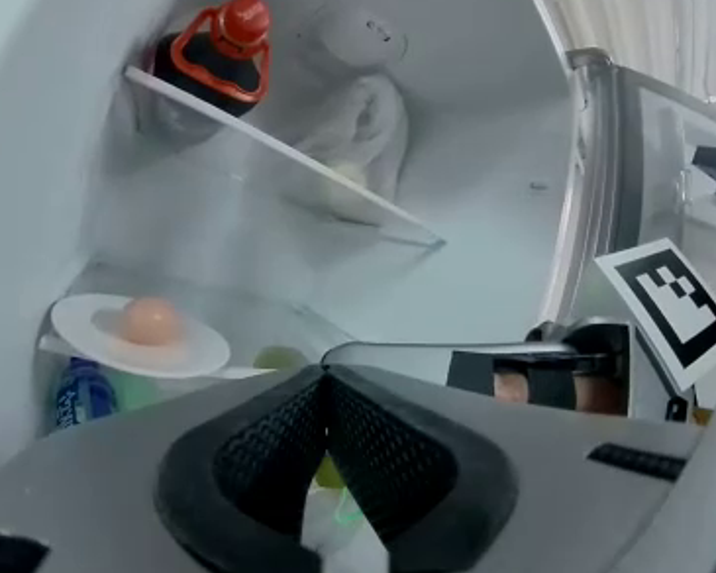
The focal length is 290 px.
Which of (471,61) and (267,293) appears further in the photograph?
(267,293)

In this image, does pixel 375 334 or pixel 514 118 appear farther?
pixel 375 334

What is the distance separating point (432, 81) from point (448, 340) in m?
0.362

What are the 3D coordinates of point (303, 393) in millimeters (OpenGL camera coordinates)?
(-18, -36, -98)

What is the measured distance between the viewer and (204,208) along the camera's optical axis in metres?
0.435

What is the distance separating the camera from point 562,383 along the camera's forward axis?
10.2 cm

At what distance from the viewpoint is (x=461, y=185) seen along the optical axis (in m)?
0.402

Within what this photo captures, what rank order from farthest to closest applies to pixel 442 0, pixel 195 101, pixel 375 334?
1. pixel 375 334
2. pixel 442 0
3. pixel 195 101

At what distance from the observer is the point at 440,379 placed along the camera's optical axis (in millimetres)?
110

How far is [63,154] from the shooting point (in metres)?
0.099

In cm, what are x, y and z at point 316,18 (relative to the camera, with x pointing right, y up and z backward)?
(-4.6, 33.2, -27.3)

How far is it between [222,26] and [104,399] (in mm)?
372

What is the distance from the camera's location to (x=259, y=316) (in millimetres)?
558

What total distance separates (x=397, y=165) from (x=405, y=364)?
0.378 meters

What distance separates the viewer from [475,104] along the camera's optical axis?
0.377 m

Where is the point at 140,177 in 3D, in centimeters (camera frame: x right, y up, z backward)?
(-32.8, 15.2, -35.5)

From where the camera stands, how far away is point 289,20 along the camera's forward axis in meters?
0.282

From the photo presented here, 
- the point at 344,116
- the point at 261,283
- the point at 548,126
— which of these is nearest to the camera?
the point at 548,126

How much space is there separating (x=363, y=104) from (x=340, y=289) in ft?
1.056

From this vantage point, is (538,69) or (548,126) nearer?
(538,69)

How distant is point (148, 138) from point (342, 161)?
299 mm

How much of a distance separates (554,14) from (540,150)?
0.542 feet

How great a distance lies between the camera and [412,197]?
1.506 ft
